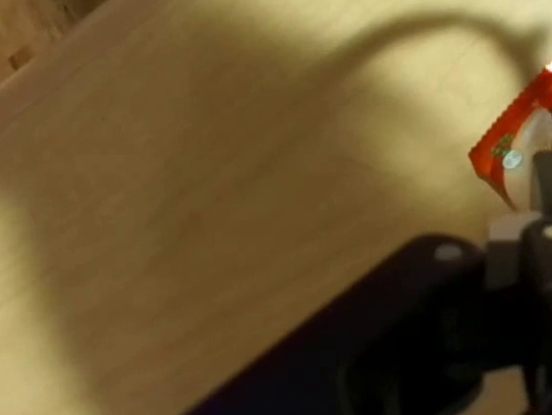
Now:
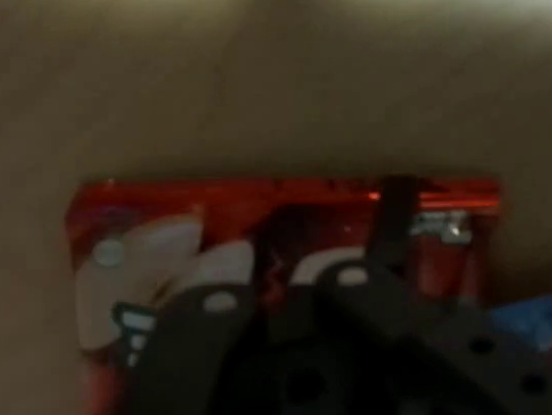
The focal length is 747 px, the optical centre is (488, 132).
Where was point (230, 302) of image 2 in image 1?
on the gripper
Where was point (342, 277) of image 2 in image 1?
on the gripper
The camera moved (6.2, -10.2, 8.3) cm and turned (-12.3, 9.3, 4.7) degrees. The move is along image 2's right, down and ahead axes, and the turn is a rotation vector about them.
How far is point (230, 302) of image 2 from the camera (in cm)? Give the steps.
In image 1: it moves with the camera, so can't triangulate
Depth ≈ 10.7 cm
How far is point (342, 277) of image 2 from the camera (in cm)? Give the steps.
In image 1: it moves with the camera, so can't triangulate
Depth ≈ 11.4 cm
